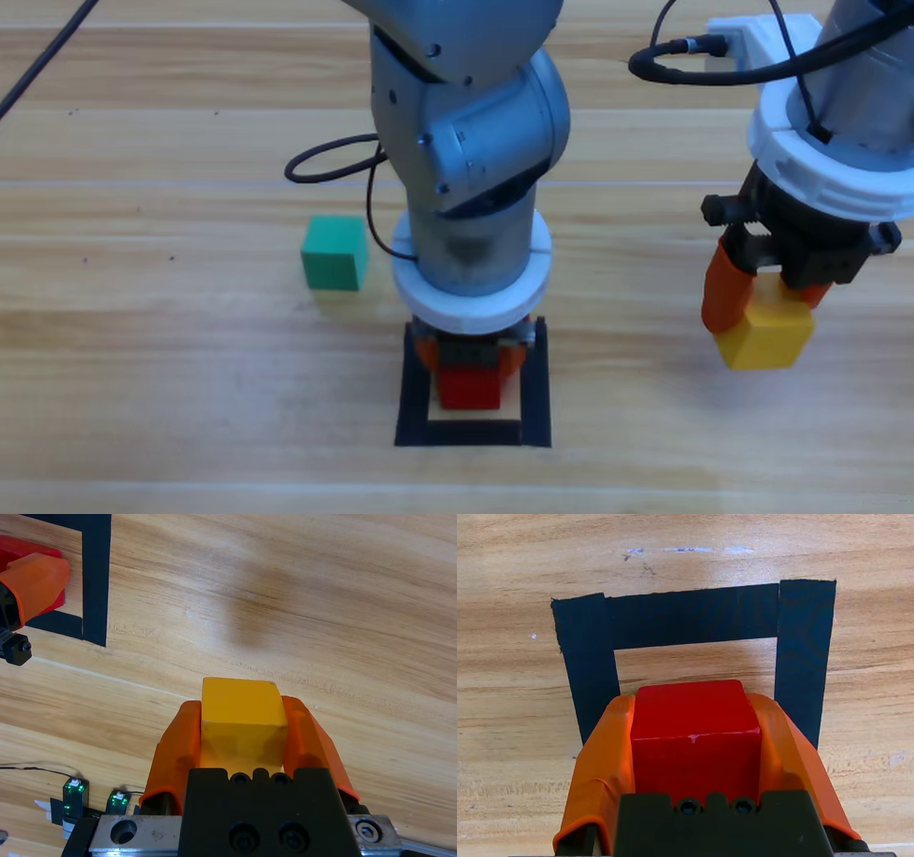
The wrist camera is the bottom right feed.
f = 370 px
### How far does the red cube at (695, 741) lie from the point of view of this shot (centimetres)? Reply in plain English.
As far as I can tell, the red cube at (695, 741) is 11 cm from the camera.

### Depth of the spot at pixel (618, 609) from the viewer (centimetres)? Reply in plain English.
The spot at pixel (618, 609) is at a depth of 13 cm.

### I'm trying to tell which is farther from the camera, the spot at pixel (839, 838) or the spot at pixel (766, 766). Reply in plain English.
In terms of distance to the camera, between the spot at pixel (839, 838) and the spot at pixel (766, 766) the larger belongs to the spot at pixel (766, 766).

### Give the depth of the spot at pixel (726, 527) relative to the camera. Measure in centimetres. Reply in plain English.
The depth of the spot at pixel (726, 527) is 12 cm.

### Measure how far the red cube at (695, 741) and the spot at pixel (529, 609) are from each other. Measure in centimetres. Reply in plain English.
The spot at pixel (529, 609) lies at a distance from the red cube at (695, 741) of about 8 cm.

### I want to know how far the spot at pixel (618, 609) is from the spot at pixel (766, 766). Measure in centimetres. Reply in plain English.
distance from the spot at pixel (618, 609) to the spot at pixel (766, 766) is roughly 8 cm

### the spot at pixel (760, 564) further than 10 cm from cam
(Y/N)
Y.

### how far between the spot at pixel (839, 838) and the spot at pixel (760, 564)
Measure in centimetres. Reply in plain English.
The real-world distance between the spot at pixel (839, 838) and the spot at pixel (760, 564) is approximately 9 cm.

